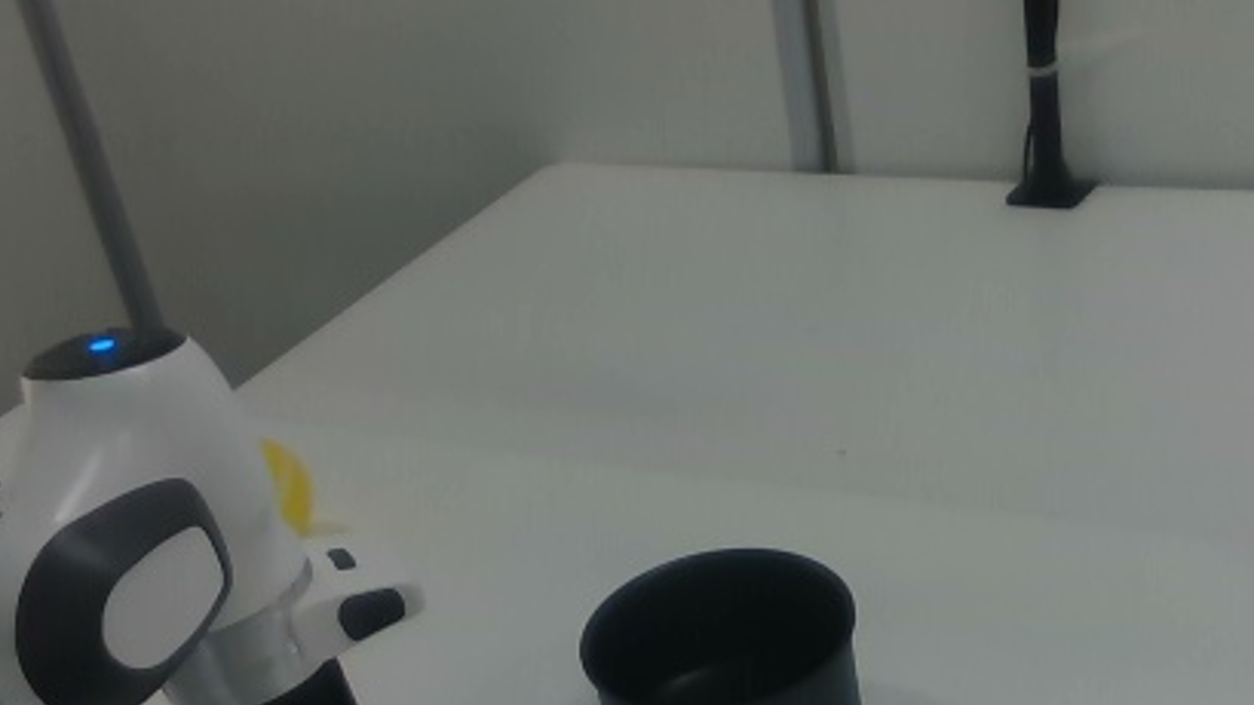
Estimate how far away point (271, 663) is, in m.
0.871
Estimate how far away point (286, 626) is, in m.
0.871
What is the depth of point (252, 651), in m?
0.864
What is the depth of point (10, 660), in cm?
74.5
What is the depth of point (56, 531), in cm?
75.2
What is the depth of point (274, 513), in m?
0.871
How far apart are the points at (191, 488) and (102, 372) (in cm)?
6.1
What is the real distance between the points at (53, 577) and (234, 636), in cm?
12.2
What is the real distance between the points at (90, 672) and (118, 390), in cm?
12.1
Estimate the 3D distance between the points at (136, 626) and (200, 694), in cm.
11.1
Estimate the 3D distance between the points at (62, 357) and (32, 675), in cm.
14.6
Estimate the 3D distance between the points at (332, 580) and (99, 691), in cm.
14.8
